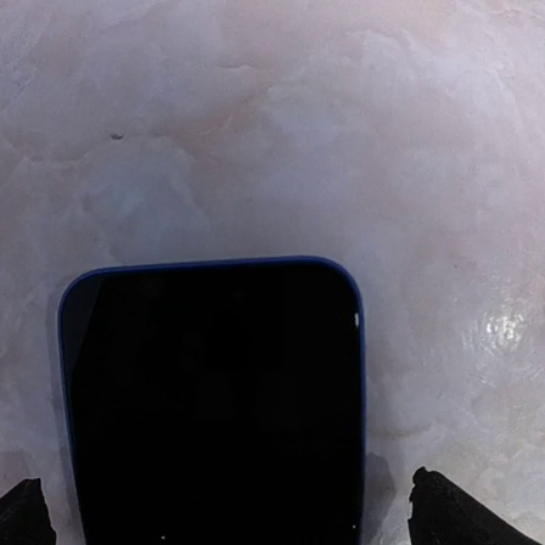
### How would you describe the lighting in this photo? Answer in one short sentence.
The lighting is fairly dim, with a small bright glare on the right side.

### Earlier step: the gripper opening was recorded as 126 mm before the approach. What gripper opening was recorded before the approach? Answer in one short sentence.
The recorded gripper opening was 126 mm.

### To reach the blue-edged black phone near (214, 426), how far do I go left or right, up or down, forward or back?
Left 0.4 cm, then up 1.3 cm, then forward 1.5 cm.

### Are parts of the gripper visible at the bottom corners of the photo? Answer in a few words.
Yes, in both corners.

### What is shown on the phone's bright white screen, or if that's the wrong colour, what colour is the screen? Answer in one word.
Black

